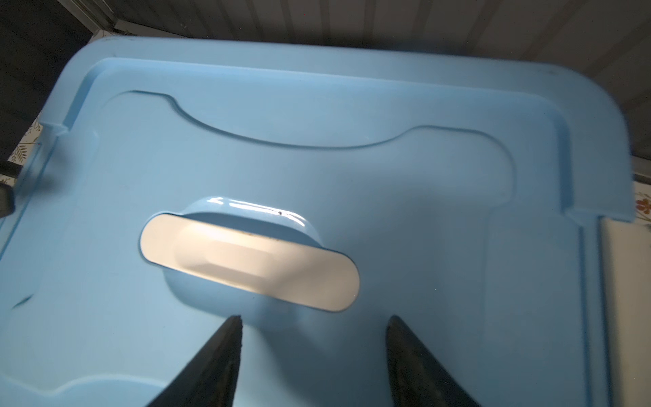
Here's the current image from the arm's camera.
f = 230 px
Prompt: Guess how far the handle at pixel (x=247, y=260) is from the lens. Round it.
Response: roughly 0.11 metres

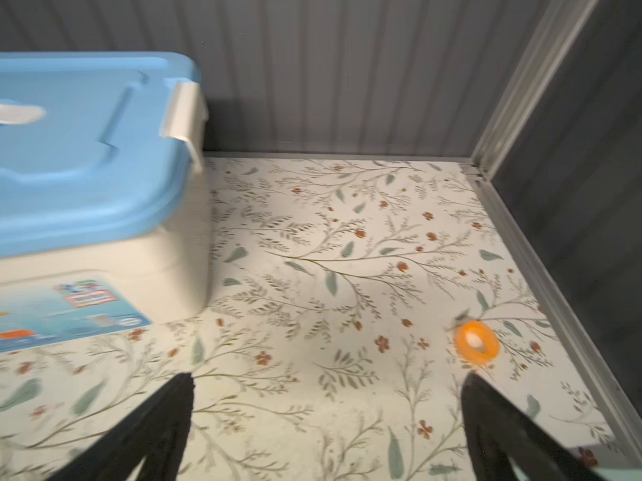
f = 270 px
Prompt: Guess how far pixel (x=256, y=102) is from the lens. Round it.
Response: roughly 0.47 metres

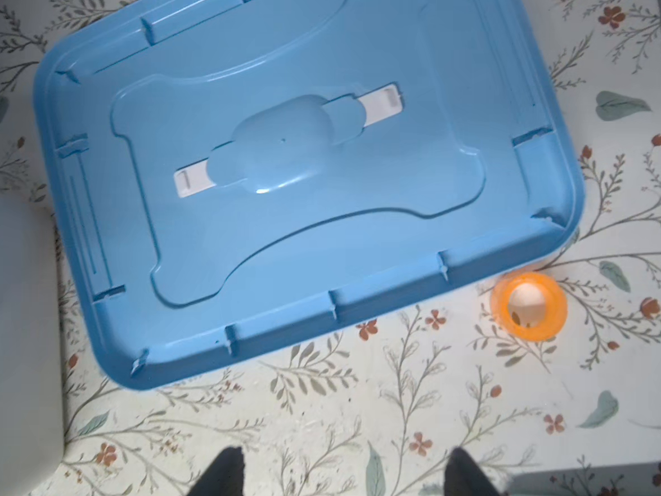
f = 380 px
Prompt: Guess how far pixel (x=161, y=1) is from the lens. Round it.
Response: roughly 0.28 metres

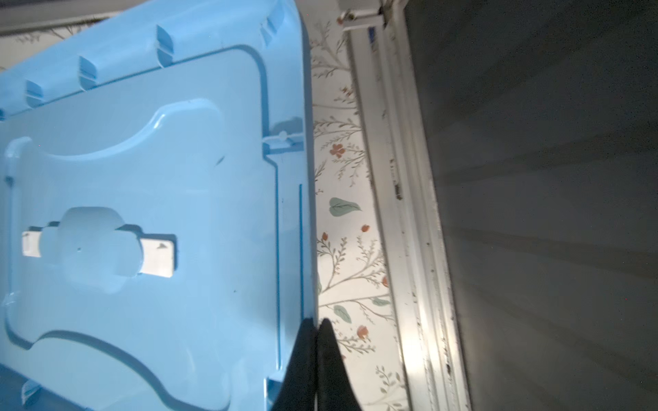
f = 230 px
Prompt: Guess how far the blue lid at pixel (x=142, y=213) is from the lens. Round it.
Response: roughly 0.13 metres

